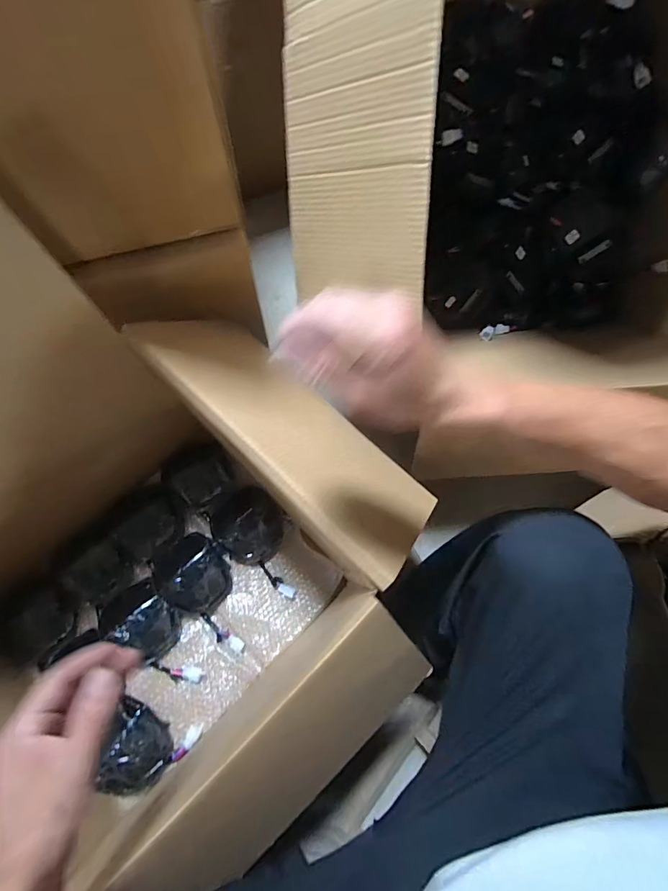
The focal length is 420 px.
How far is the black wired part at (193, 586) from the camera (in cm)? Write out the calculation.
Edge pixels: (162, 553), (242, 652)
True size ≈ 23.0 cm
Size in the image = sqrt((242 - 162)^2 + (652 - 553)^2) = 127 px
Distance = focal length * true size / size in the image = 420 * 23.0 / 127 = 76.1 cm
